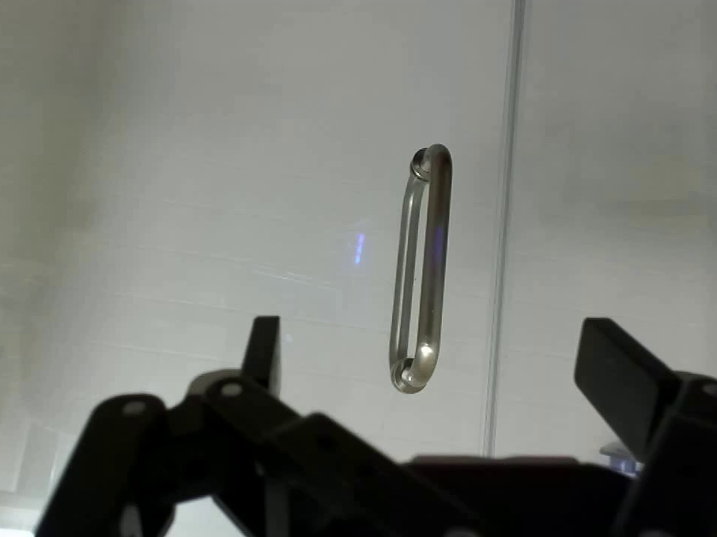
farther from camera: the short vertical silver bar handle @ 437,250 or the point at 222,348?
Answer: The point at 222,348
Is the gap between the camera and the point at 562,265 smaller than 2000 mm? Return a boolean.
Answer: True
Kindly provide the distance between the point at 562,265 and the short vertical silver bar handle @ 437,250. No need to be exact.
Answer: 834 mm
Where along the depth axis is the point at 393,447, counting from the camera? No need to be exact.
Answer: 1118 mm
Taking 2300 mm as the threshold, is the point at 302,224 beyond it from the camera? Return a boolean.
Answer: False
